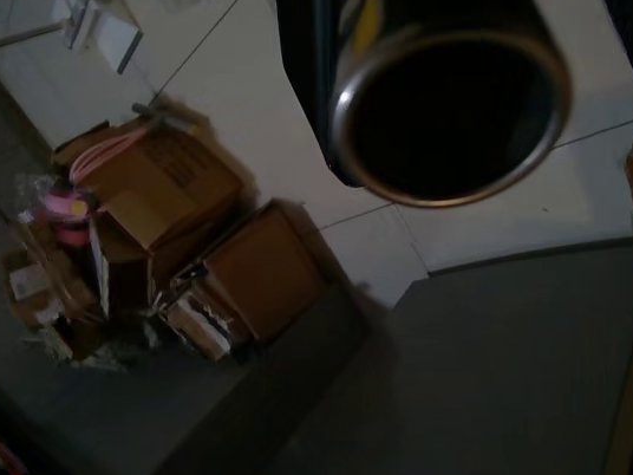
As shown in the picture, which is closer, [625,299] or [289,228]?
[625,299]

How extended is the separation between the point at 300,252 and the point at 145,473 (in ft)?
2.056

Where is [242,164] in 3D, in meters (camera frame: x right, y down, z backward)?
(-0.211, -0.206, -1.326)

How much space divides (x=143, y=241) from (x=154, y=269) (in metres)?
0.099

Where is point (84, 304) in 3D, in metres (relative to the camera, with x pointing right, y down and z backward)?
(-0.625, 0.180, -1.258)

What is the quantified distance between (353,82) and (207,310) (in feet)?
3.899

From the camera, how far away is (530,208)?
0.871m

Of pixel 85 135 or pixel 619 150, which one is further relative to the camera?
pixel 85 135

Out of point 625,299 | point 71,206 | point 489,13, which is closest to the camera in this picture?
point 489,13

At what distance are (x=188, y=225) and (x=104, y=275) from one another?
24.5 centimetres

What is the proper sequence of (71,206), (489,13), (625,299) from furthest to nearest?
(71,206), (625,299), (489,13)

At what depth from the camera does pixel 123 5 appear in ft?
4.145

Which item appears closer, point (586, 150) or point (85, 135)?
point (586, 150)

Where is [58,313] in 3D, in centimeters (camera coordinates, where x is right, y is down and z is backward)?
(-73.5, 21.7, -132.9)

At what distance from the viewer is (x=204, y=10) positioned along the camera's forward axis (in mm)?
1097

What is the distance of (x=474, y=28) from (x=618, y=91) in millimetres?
776

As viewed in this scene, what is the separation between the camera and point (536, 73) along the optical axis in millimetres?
73

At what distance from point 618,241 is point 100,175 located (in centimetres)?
118.6

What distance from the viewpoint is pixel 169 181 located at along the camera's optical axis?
127.5 centimetres

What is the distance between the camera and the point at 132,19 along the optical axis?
1.270 m

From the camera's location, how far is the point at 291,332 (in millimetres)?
1212

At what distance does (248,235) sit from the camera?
3.984 feet

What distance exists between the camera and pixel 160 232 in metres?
1.196
